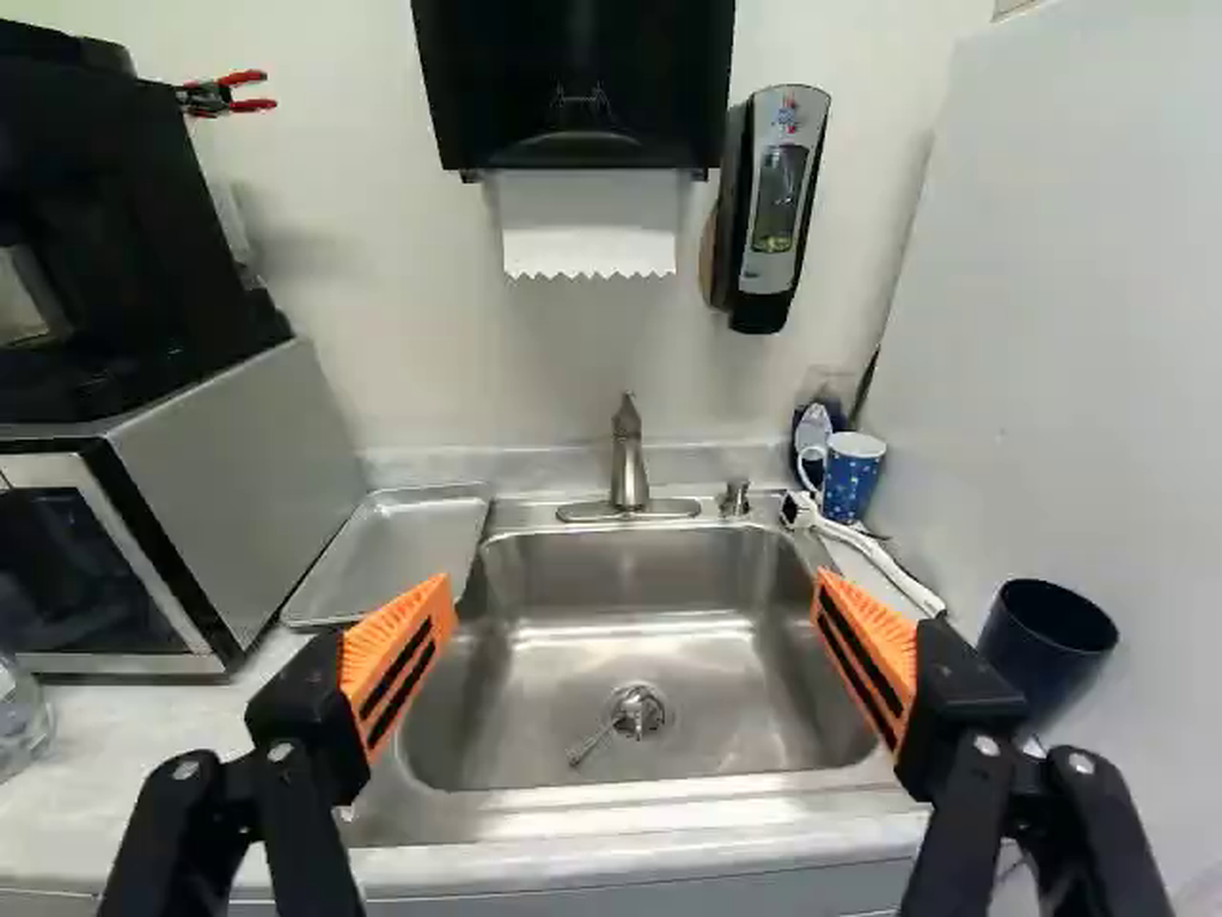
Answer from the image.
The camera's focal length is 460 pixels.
(1) If you cut the photo in half but wanted to keep the blue patterned mug, which half would you throw away, right or left?
Solution: Left.
(2) In a pixel editor, which arrow, right or left, would you hold to drag a marker placed on the blue patterned mug over to the faucet?
Solution: Left.
(3) Would pulling the metal tray @ (405, 535) to the right bring it closer to the centre of the photo?
Solution: Yes.
(4) If you counted objects on each side of the photo's vertical midline, which side's count, right or left, would include the metal tray @ (405, 535)?
Solution: Left.
